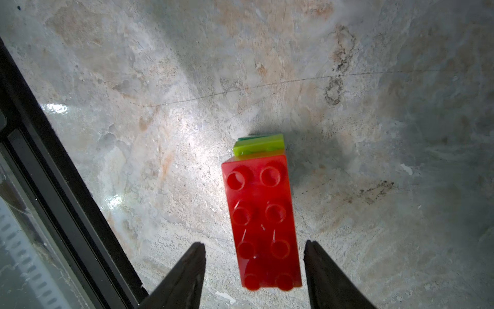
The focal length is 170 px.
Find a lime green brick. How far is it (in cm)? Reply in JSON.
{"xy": [271, 143], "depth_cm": 11.4}
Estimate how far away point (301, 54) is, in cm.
13.8
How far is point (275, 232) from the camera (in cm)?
10.3
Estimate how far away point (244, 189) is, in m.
0.102
